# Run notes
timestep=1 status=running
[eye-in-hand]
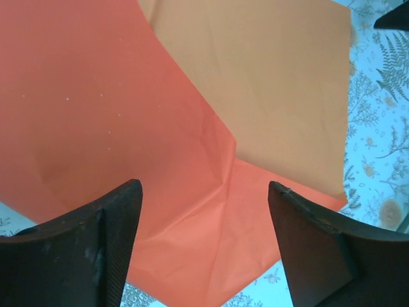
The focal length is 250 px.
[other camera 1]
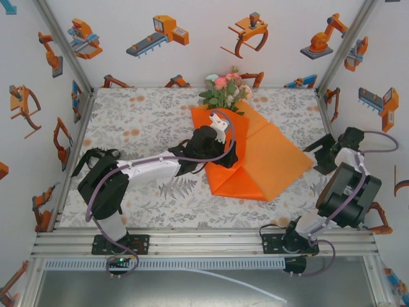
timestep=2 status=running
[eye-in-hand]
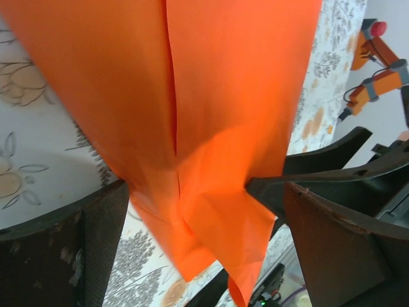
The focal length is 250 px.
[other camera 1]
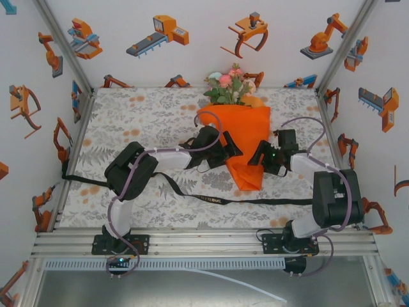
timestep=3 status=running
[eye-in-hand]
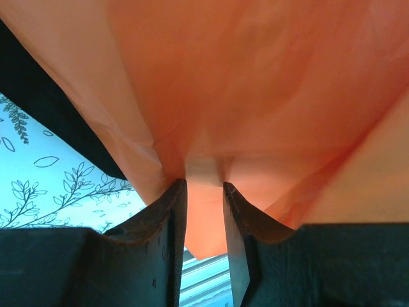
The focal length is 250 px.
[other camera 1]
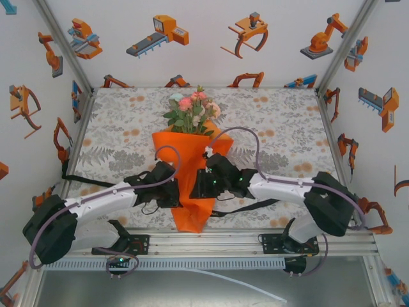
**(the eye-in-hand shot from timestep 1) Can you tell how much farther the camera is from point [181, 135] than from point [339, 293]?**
19.6 cm

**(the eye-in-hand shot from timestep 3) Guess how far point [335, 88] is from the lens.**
14.5 cm

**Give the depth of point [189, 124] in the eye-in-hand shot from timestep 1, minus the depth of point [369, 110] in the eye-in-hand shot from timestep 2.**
-23.4 cm

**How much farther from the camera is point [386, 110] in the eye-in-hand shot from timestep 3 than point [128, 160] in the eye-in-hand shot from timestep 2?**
3.2 cm

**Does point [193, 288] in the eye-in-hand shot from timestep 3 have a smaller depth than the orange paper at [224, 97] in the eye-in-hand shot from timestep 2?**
no

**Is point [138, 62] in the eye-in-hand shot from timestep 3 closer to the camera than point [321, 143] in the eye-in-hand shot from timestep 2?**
yes

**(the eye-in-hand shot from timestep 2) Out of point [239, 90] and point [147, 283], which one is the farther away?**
point [147, 283]

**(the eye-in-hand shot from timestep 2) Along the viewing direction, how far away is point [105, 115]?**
12.1 cm

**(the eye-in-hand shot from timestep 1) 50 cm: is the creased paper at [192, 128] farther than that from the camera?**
no

